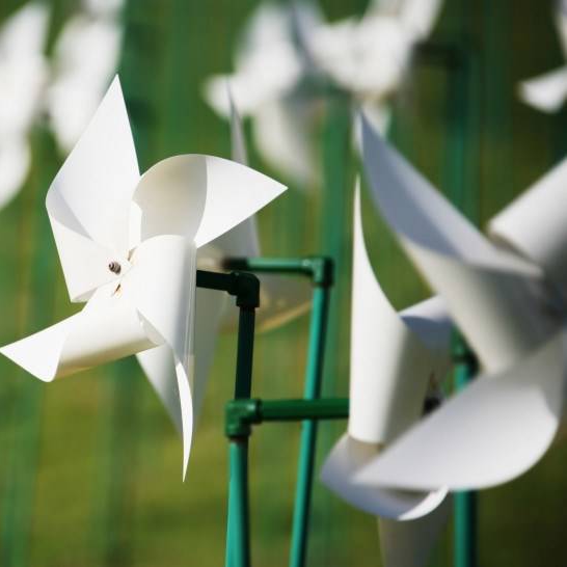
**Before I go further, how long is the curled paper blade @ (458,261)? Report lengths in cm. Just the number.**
18.5

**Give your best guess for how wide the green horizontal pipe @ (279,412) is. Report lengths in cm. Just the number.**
1.6

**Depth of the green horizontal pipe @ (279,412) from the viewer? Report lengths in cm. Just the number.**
107.4

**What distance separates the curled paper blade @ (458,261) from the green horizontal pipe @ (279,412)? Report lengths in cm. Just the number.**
21.3

